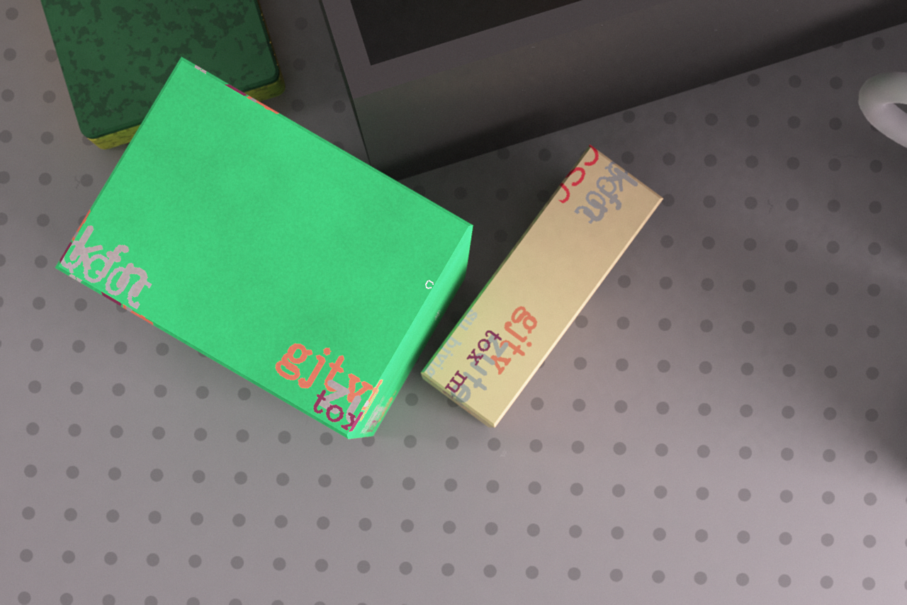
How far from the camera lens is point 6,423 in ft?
2.052

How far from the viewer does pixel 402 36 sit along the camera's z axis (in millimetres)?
632

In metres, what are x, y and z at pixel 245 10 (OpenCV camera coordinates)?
(-0.070, -0.099, 0.606)

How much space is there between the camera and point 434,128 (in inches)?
21.52

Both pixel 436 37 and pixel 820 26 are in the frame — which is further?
pixel 436 37

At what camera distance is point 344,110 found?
0.634 metres

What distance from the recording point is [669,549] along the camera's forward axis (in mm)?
624

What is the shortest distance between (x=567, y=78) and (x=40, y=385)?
22.3 cm

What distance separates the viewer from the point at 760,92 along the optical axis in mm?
635

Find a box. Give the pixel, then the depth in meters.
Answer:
(541, 287), 0.560 meters

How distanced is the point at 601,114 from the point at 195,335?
0.706 feet

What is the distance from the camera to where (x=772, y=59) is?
0.625 meters

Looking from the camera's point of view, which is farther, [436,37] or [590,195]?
[436,37]

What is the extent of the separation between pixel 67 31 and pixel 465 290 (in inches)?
6.38

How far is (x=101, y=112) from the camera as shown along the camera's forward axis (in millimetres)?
604

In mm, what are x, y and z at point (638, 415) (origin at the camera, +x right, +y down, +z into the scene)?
(65, 40, 627)

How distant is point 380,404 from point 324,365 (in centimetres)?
7.3

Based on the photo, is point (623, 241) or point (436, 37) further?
point (436, 37)
